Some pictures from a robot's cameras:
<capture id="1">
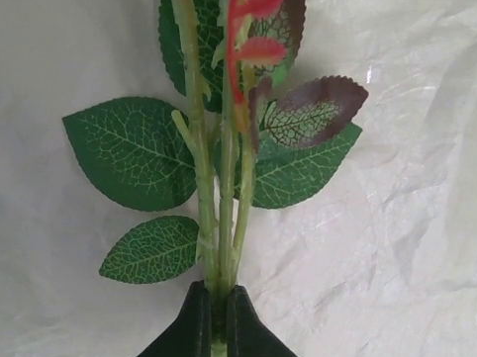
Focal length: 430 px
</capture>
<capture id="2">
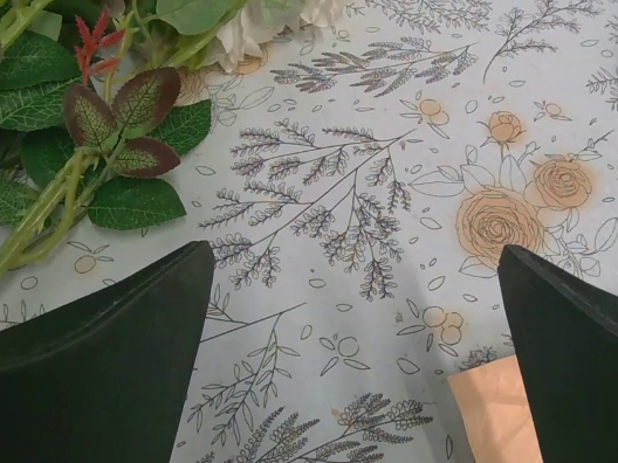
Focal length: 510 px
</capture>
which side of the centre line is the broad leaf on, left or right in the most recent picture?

left

